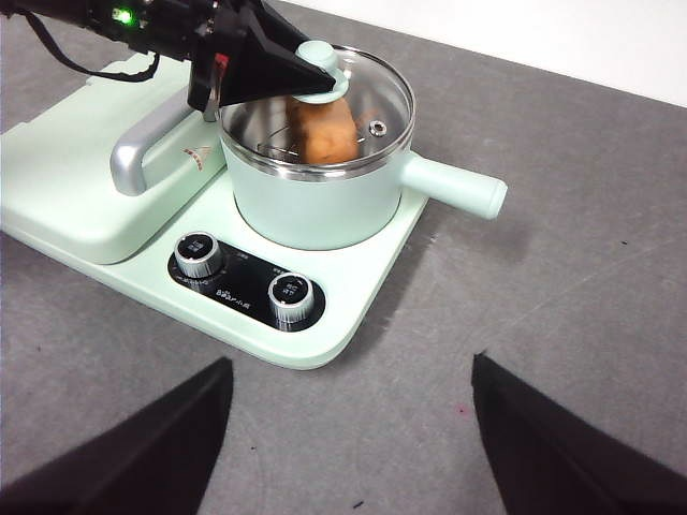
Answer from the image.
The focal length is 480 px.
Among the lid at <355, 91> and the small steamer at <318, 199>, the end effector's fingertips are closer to the small steamer.
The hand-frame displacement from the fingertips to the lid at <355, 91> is 0.003 m to the right, 0.054 m up and 0.321 m forward.
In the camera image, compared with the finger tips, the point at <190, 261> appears higher.
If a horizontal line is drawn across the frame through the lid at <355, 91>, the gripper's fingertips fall below it.
